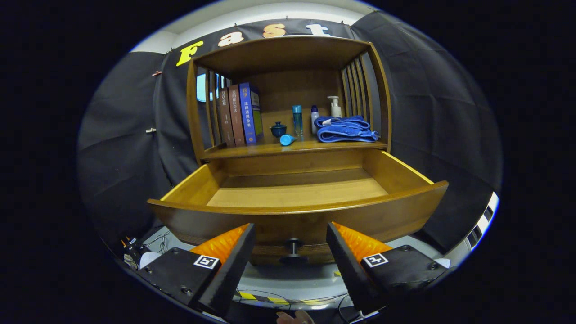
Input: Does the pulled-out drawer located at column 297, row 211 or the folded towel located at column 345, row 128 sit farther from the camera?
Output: the folded towel
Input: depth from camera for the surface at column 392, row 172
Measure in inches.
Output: 11.5 in
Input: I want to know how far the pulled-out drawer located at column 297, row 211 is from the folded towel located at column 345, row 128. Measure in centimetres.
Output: 33.0 cm
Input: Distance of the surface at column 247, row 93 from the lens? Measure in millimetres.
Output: 453 mm
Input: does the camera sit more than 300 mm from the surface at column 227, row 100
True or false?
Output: true
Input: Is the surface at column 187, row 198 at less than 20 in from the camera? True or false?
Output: true
